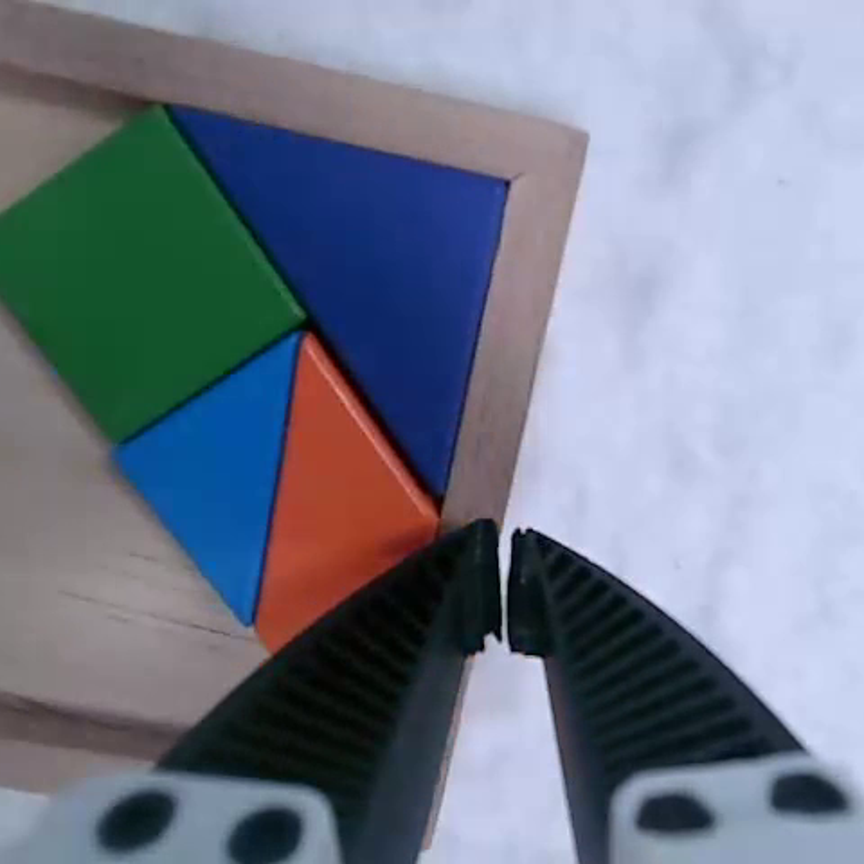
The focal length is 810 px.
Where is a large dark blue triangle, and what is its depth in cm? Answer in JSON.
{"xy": [380, 238], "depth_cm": 11.5}
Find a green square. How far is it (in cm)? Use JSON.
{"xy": [128, 269], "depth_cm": 11.5}
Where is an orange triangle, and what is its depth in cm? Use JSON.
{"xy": [351, 512], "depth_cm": 12.1}
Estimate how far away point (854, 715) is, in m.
0.14
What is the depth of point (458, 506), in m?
0.12
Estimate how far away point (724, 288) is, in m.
0.12
